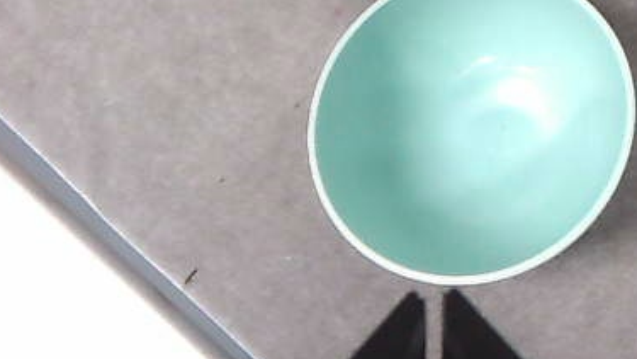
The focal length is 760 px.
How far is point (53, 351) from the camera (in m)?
0.36
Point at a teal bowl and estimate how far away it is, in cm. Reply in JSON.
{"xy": [471, 121], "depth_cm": 32.9}
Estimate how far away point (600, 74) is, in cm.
29.1
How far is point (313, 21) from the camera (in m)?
0.37
